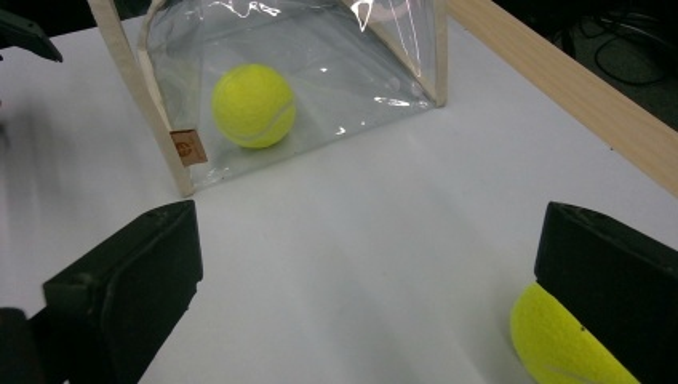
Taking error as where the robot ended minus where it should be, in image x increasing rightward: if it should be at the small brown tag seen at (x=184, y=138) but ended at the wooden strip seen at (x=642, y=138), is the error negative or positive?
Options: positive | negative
positive
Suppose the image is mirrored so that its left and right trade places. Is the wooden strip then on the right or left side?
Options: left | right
left
